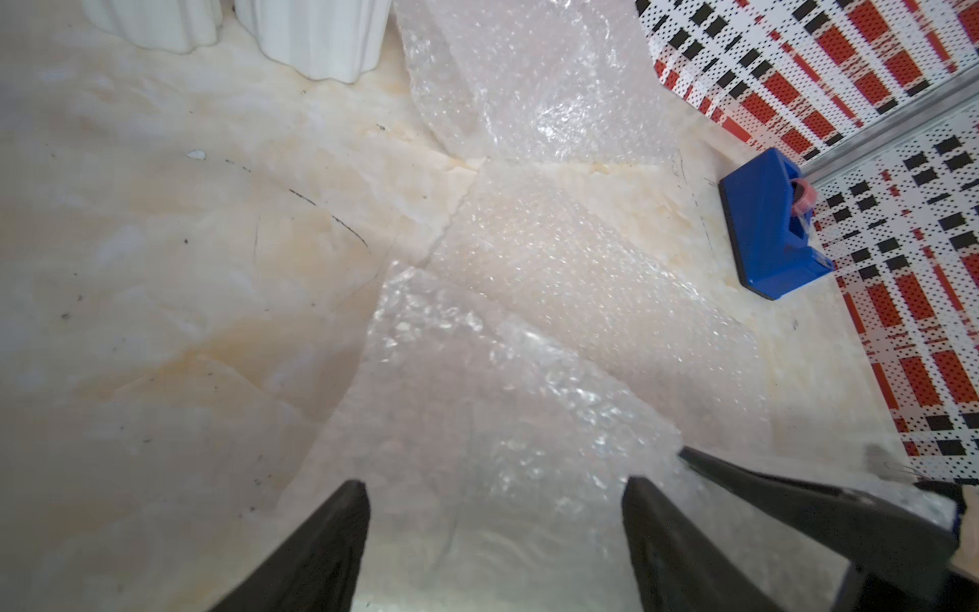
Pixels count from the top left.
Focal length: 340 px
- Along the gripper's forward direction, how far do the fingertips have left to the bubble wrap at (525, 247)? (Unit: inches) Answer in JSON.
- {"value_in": 6.8}
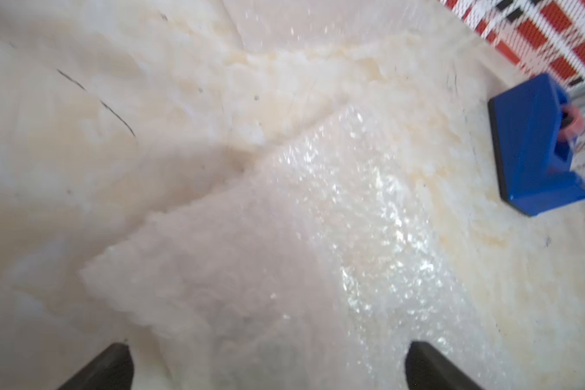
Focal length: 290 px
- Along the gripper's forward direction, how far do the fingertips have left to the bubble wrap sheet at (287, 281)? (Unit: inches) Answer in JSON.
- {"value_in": 3.0}
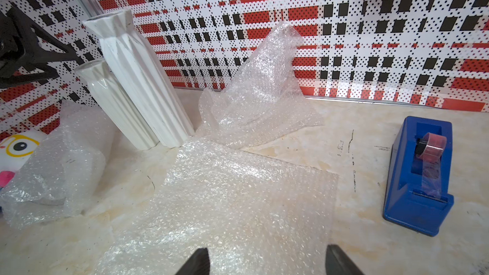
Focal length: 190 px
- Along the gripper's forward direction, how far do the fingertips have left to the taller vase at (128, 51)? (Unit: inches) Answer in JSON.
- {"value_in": 10.9}
